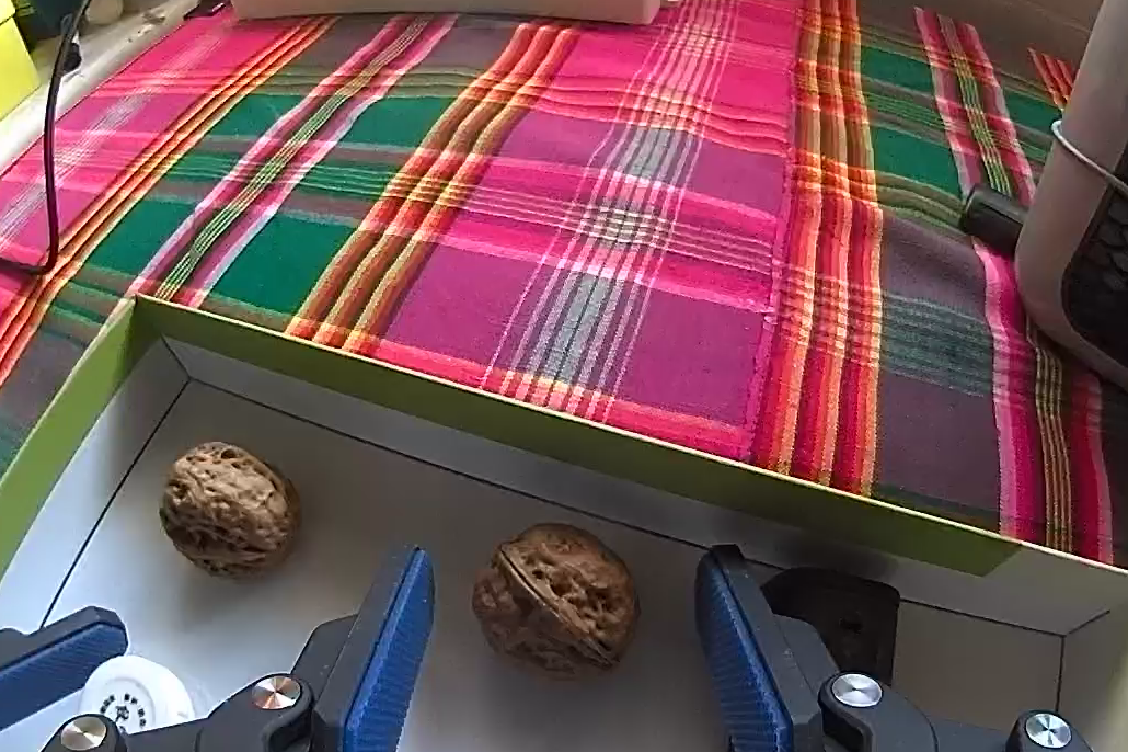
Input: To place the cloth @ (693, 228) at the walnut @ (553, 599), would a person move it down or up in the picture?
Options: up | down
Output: down
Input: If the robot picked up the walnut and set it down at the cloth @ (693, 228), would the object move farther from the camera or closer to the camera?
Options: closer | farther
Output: farther
